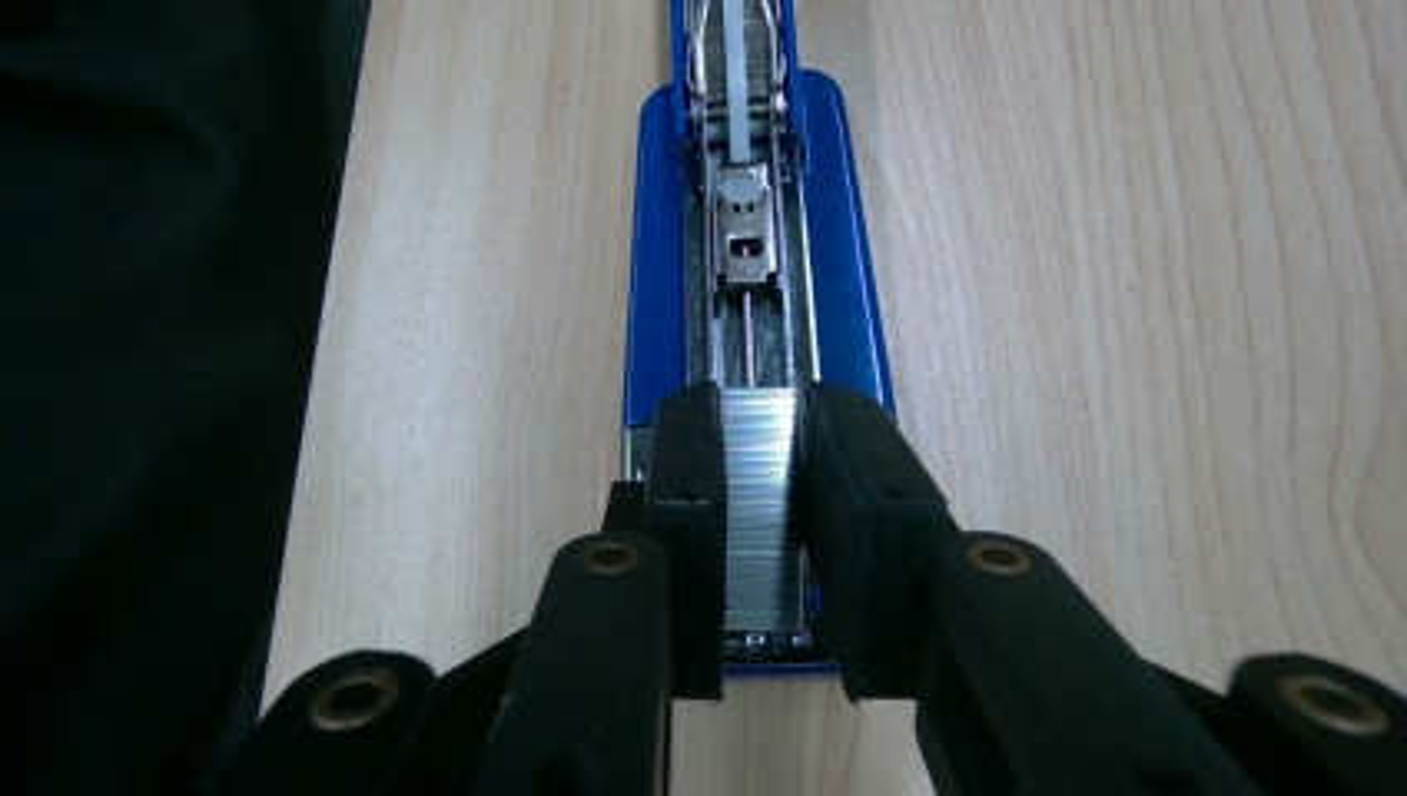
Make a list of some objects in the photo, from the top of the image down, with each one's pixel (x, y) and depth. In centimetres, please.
- black cloth: [170, 167]; 20.7 cm
- blue stapler: [751, 276]; 13.4 cm

